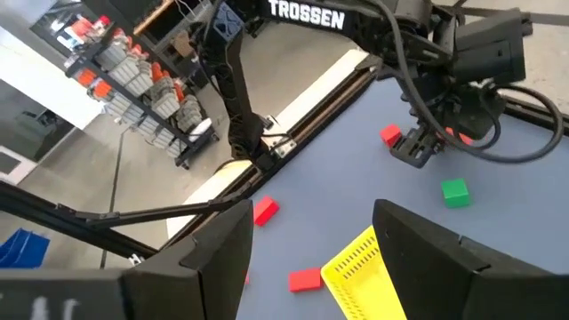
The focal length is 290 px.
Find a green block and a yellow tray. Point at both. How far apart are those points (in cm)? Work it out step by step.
Green block: pixel (455, 190), depth ≈ 40.8 cm
Yellow tray: pixel (354, 274), depth ≈ 44.1 cm
Difference across the image ≈ 19.0 cm
Depth difference = 44.1 - 40.8 = 3.3 cm
Distance = √(difference across the image² + depth difference²) = √(19.0² + 3.3²) = 19.3 cm
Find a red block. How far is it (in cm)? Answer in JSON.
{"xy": [305, 280], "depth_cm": 48.0}
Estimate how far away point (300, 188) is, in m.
0.62
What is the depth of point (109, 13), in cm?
349.7
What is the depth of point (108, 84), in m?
2.19
